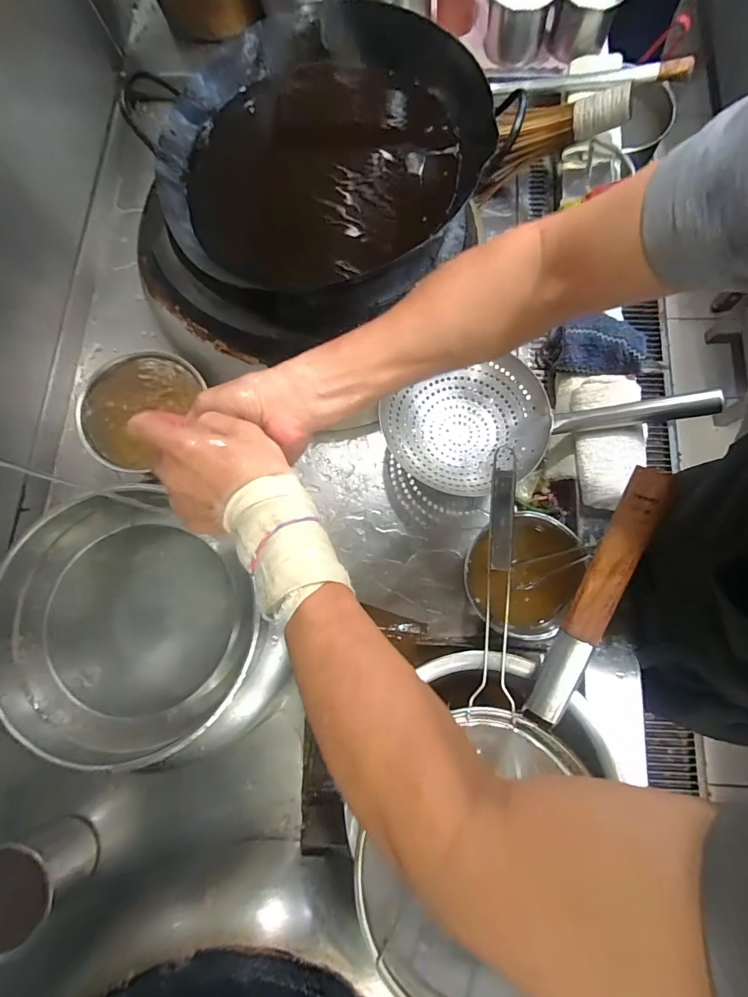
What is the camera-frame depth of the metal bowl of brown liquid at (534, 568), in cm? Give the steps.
Edge pixels: (550, 517), (494, 629)
Physical size parallel to the image plane ≈ 17.4 cm
Size in the image = √((550 - 494)² + (629 - 517)²) = 125 px
Focal length ≈ 420 px
Distance from the camera = focal length · physical size / size in the image = 420 · 17.4 / 125 = 58.5 cm
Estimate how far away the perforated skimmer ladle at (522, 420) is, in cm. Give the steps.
Edge pixels: (437, 491), (718, 389)
Physical size parallel to the image plane ≈ 41.4 cm
Size in the image = √((718 - 437)² + (491 - 389)²) = 299 px
Distance from the camera = focal length · physical size / size in the image = 420 · 41.4 / 299 = 58.2 cm
